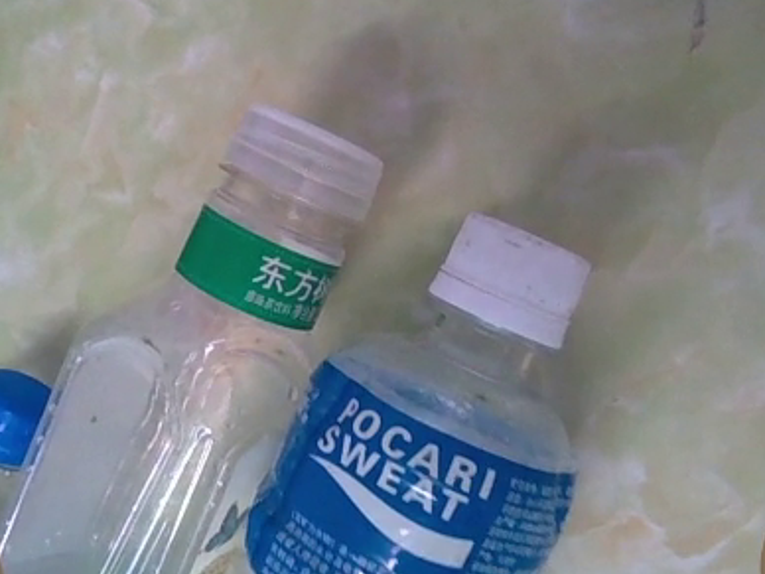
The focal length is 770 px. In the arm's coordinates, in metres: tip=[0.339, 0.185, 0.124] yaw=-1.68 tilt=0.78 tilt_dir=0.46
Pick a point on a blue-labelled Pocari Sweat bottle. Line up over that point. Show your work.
Blue-labelled Pocari Sweat bottle: pixel (420, 517)
Spot straight below the gripper: (531, 487)
Gap right in the image ≈ -0.018 m
Gap up in the image ≈ -0.004 m
Image right, in the arm's axes = (cos(yaw), sin(yaw)) = (cos(-1.68), sin(-1.68)) = (-0.109, -0.994)
Image up, in the arm's axes = (-sin(yaw), cos(yaw)) = (0.994, -0.109)
Move = gap right × image right + gap up × image up = -0.018 × (-0.109, -0.994) + (-0.004) × (0.994, -0.109) = (-0.002, 0.018) m
New position = tip + move = (0.339, 0.185) + (-0.002, 0.018) = (0.337, 0.203) m
Length of the move = √((-0.002)² + 0.018²) = 0.018 m
Already lined up (within 0.02 m)? 0.018 < 0.02, so yes
